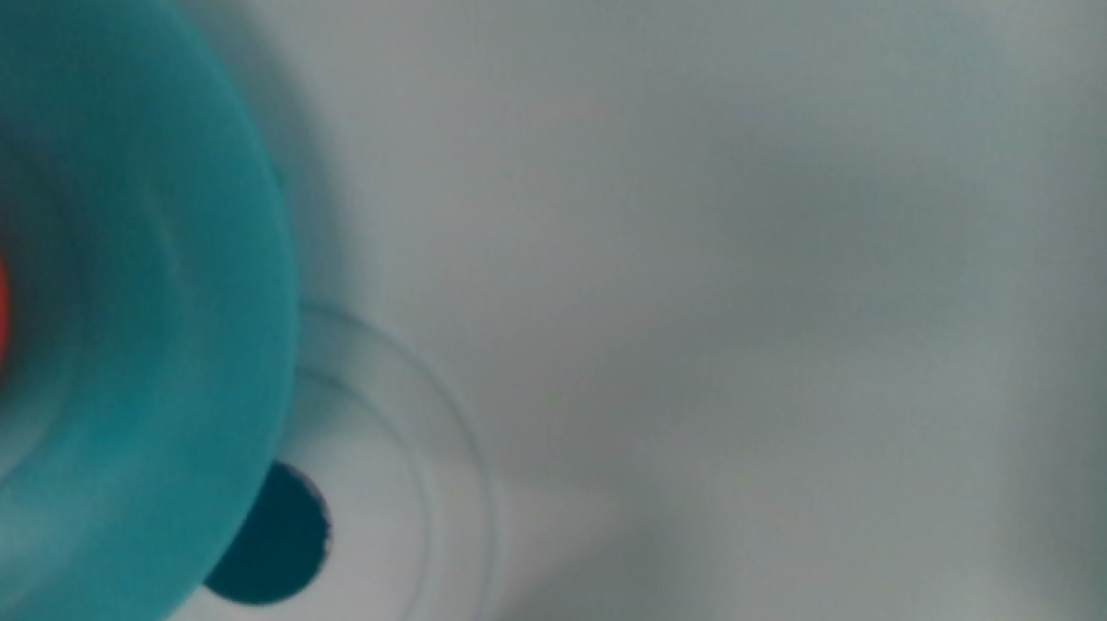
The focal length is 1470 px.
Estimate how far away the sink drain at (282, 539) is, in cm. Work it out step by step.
Real size ≈ 1.6 cm
Edge pixels: (245, 605), (312, 487)
Size in pixels = √((312 − 245)² + (605 − 487)²) = 136 px
Distance = focal length × real size / size in pixels = 1470 × 1.6 / 136 = 17.3 cm
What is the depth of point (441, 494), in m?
0.18
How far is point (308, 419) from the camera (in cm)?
17.8
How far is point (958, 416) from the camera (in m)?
0.18
